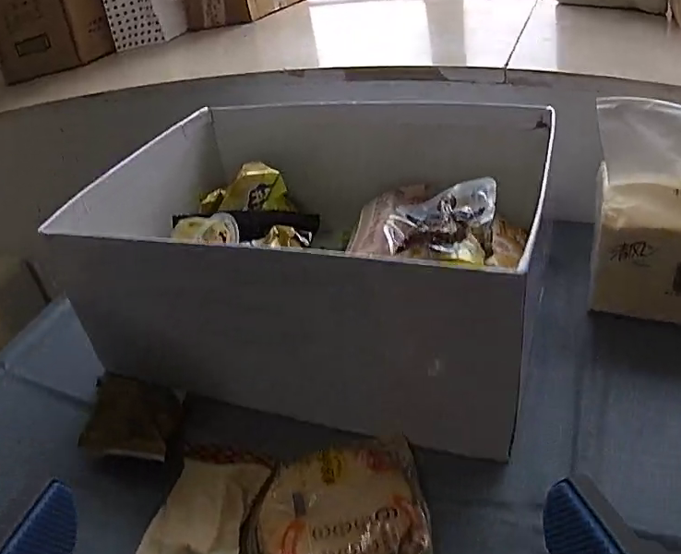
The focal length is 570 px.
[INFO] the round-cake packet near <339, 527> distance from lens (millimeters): 243
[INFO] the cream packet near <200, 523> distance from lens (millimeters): 252
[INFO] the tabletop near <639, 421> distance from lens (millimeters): 284
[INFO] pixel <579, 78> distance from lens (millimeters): 405
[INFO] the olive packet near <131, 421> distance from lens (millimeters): 306
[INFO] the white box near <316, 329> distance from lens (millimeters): 273
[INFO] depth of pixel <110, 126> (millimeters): 622
